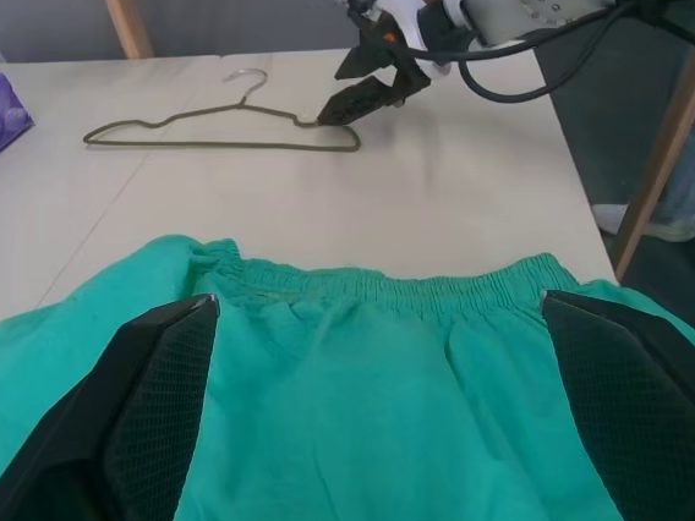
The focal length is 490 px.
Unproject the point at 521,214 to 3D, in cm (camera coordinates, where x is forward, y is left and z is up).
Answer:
(34.0, -12.2, 3.2)

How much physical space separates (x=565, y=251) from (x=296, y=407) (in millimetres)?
200

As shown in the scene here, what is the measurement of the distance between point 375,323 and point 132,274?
0.454 ft

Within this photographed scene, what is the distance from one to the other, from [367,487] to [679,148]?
74.5 centimetres

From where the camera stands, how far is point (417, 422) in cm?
20.4

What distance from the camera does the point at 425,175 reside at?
386mm

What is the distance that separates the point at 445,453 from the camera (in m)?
0.196

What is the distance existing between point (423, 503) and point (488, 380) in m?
0.069

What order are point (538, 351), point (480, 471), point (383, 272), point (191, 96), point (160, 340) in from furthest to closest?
point (191, 96) → point (383, 272) → point (538, 351) → point (480, 471) → point (160, 340)

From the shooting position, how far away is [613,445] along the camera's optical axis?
0.258ft

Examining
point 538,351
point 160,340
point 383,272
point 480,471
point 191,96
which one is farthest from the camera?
point 191,96

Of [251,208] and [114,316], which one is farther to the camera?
[251,208]

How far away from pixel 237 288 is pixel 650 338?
23.5 cm

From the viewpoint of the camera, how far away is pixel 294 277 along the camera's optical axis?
1.023 feet

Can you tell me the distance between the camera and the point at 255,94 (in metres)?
0.530

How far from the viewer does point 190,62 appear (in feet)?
2.032

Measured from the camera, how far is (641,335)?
74 mm

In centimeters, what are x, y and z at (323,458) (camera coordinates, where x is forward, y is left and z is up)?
(19.4, 1.0, -8.0)

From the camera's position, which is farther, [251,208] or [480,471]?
[251,208]

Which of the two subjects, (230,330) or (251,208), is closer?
(230,330)

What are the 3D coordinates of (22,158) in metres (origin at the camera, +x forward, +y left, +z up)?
(0.474, 0.323, 0.102)

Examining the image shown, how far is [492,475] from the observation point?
192 mm

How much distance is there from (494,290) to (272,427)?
5.58 inches
